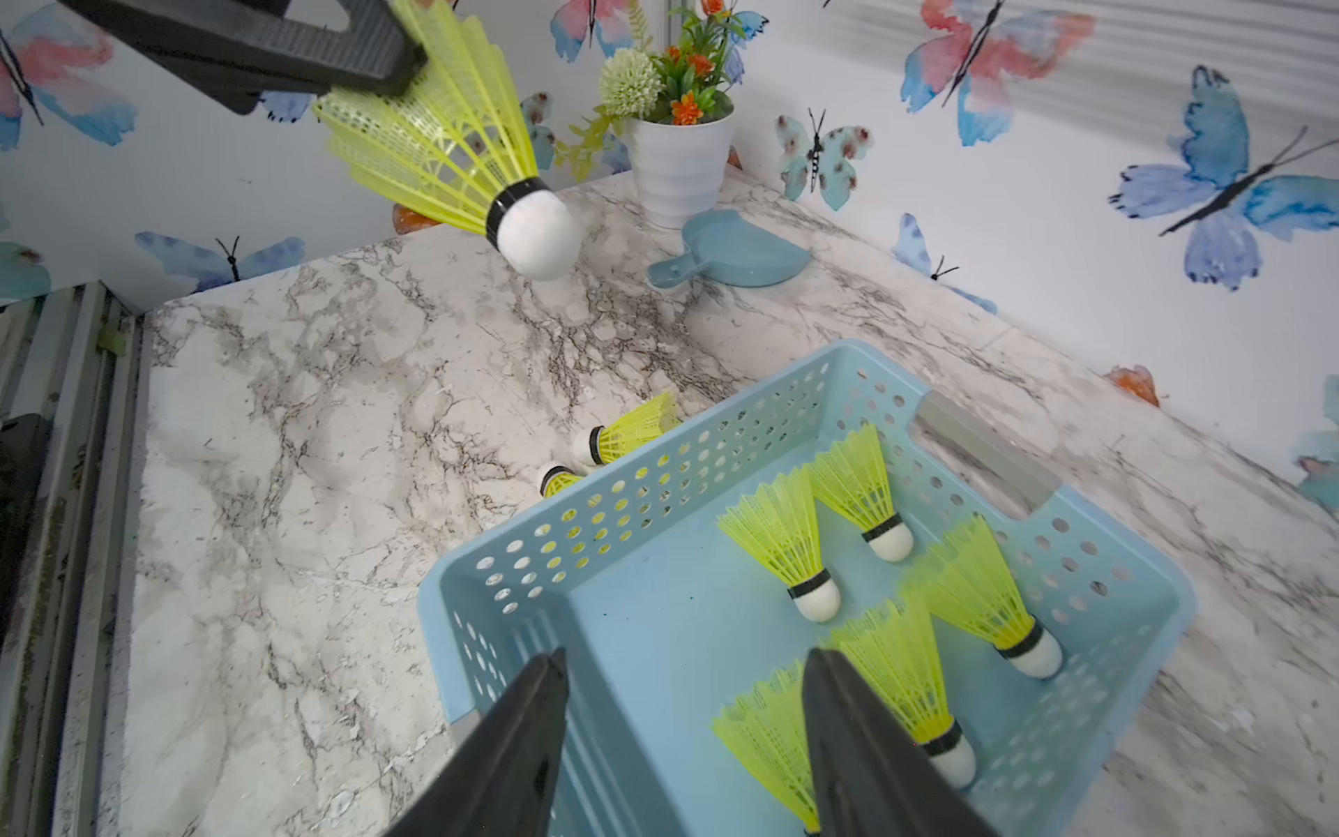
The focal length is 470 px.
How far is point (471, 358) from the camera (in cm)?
42.5
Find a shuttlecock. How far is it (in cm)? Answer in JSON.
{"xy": [434, 146], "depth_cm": 12.6}
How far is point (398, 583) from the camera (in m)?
0.293
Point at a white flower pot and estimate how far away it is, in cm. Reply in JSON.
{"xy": [676, 155], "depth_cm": 50.4}
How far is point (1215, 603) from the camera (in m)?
0.293
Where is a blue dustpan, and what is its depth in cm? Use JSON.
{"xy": [746, 263], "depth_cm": 52.0}
